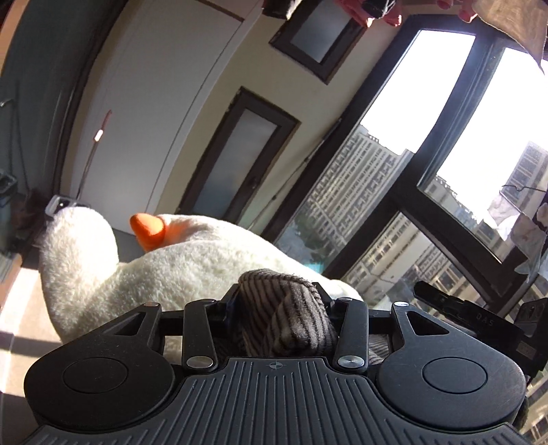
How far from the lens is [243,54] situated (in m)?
1.161

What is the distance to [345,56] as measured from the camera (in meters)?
1.288

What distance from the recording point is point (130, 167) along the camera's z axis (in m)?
1.317

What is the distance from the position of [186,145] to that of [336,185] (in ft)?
3.066

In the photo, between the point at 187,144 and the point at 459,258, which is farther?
the point at 187,144

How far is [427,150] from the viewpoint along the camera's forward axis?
932mm

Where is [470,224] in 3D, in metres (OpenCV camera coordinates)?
(0.721, -0.003, 0.747)

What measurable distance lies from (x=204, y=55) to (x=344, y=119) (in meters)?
0.946

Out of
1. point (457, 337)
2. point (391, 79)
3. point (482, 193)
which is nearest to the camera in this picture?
point (457, 337)

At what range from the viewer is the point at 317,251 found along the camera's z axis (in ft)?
5.042

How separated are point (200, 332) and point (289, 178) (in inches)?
65.37

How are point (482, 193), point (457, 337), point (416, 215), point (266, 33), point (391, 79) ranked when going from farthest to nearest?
point (391, 79)
point (266, 33)
point (416, 215)
point (482, 193)
point (457, 337)

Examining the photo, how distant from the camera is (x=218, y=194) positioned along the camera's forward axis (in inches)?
65.68

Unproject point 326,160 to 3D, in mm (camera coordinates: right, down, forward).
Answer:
(334, -424, 1612)

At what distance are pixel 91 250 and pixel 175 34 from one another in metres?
1.301

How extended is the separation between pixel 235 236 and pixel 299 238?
139.5 centimetres

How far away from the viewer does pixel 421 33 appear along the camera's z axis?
1.145 m

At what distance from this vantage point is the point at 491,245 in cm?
62.8

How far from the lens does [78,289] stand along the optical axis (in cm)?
17.4

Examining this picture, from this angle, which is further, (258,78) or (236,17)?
(258,78)

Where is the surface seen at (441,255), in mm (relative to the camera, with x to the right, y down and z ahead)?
(653, 117, 845)

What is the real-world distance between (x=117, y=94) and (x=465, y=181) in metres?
1.718

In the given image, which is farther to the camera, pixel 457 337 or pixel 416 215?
pixel 416 215
